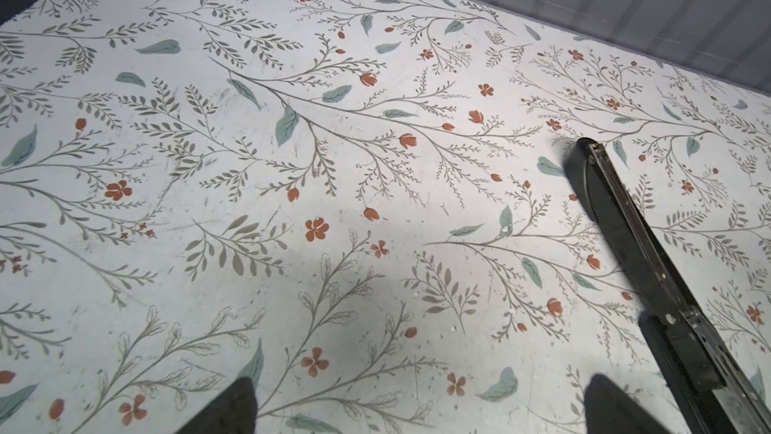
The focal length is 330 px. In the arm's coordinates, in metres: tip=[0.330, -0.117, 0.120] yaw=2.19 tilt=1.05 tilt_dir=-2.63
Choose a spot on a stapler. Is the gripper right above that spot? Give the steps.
Stapler: pixel (664, 278)
Where the gripper would land: (379, 417)
Offset right in the image ≈ 0.189 m
Offset up in the image ≈ 0.077 m
Image right, in the arm's axes = (cos(yaw), sin(yaw)) = (cos(2.19), sin(2.19)) = (-0.580, 0.814)
Image up, in the arm's axes = (-sin(yaw), cos(yaw)) = (-0.814, -0.580)
Move = offset right × image right + offset up × image up = 0.189 × (-0.580, 0.814) + 0.077 × (-0.814, -0.580) = (-0.172, 0.109) m
New position = tip + move = (0.330, -0.117) + (-0.172, 0.109) = (0.158, -0.008) m
Distance to move = √((-0.172)² + 0.109²) = 0.204 m
Lined up (within 0.02 m)? 0.204 ≥ 0.02, so no
